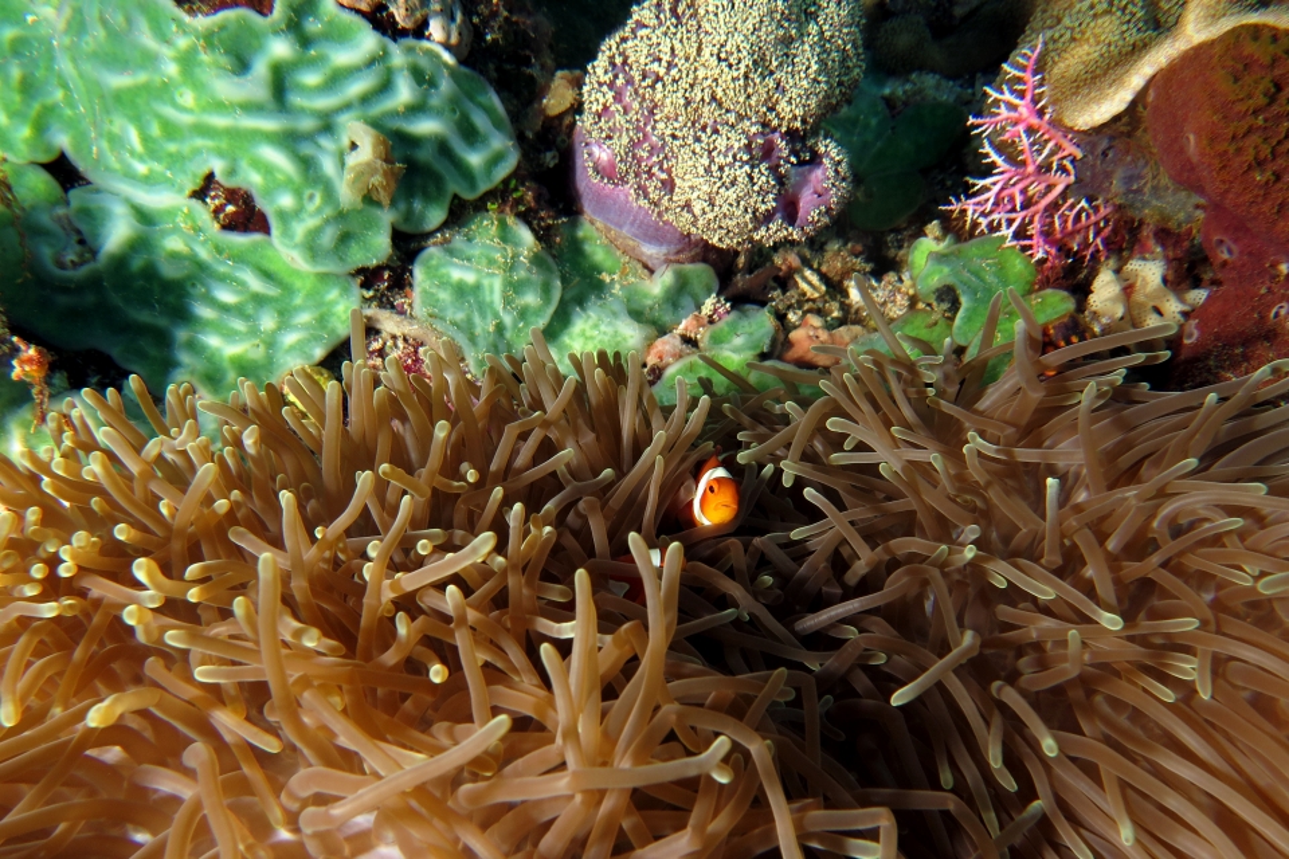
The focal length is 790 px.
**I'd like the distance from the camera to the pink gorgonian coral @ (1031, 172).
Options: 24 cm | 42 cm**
42 cm

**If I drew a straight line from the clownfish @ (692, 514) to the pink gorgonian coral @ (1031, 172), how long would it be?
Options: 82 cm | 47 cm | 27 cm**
27 cm

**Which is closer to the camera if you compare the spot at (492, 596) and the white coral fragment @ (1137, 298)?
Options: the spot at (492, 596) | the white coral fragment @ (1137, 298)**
the spot at (492, 596)

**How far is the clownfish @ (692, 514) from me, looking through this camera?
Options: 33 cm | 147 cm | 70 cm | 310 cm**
33 cm

